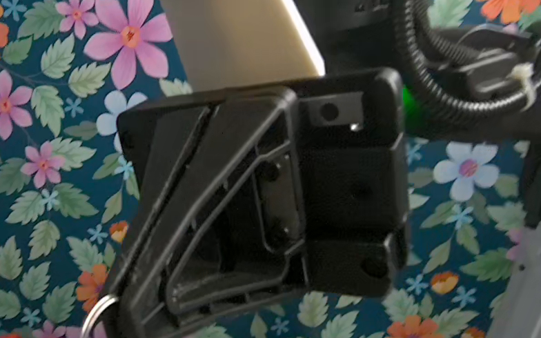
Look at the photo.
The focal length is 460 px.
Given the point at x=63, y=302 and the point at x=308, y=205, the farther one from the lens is the point at x=63, y=302.
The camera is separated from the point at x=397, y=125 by 0.166 m.
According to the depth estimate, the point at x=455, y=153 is 0.777 m from the camera.
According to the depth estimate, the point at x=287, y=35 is 0.167 m from the camera.
